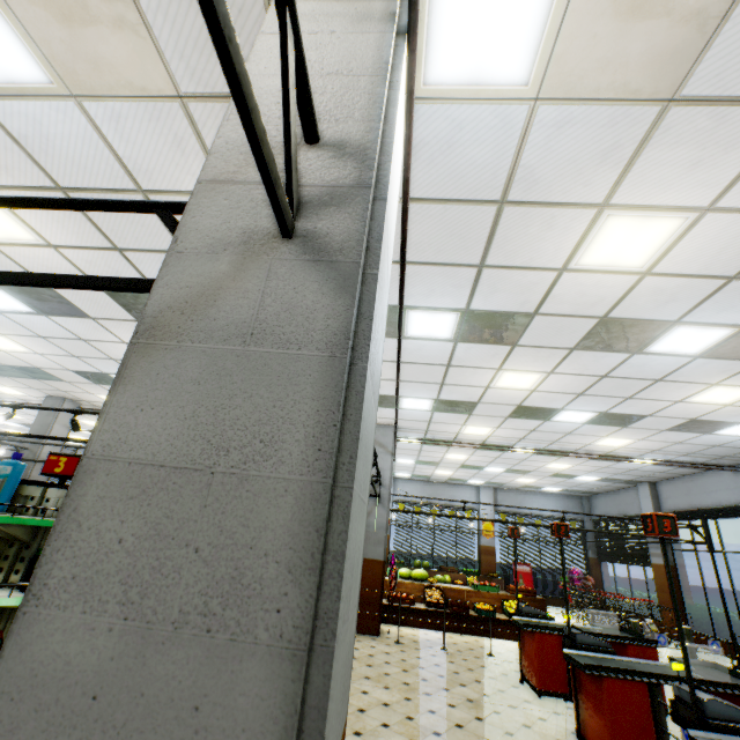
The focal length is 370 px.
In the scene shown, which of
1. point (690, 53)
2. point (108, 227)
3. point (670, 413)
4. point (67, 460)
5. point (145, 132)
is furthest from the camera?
point (670, 413)

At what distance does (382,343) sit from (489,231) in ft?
9.19

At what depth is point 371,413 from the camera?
4.15 ft

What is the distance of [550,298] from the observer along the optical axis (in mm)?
4629

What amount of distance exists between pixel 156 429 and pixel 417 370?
246 inches

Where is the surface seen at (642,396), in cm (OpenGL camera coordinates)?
(514, -49, -698)

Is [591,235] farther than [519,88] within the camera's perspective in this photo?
Yes

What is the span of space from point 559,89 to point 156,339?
3052 mm

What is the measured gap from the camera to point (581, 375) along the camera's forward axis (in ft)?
21.2

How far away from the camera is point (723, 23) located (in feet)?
7.07

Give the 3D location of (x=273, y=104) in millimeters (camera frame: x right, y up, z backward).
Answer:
(-373, 1026, -1431)

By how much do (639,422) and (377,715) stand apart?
765 cm

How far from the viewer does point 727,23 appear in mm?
2154

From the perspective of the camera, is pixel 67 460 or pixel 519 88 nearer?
pixel 519 88

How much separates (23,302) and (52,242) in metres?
2.38

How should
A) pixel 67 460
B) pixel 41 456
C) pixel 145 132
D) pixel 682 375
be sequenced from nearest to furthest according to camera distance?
pixel 145 132
pixel 67 460
pixel 682 375
pixel 41 456

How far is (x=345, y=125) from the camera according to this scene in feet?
4.45

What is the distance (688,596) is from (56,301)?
19.0 metres

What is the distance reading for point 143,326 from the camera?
1035 millimetres

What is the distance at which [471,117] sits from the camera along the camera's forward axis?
2.77 m

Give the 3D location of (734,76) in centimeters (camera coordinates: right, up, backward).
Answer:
(235, 189, -238)

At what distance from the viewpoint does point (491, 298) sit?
15.6ft

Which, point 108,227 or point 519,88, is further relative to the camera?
point 108,227
